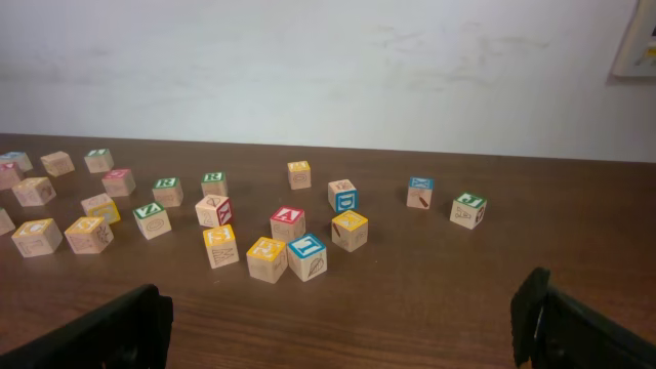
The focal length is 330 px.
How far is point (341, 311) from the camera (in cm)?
30.5
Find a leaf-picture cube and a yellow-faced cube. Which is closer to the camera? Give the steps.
Leaf-picture cube: at (305, 249), depth ≈ 33.6 cm
Yellow-faced cube: at (37, 237), depth ≈ 37.3 cm
Depths: 33.6 < 37.3
Closer to the camera: leaf-picture cube
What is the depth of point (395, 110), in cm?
59.6
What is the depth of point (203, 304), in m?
0.31
